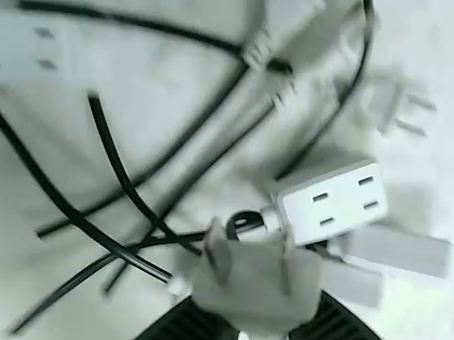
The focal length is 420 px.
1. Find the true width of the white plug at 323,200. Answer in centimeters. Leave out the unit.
3.5
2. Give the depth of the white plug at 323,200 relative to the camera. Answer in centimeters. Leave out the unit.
19.0
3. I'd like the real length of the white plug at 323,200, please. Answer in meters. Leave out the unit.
0.056
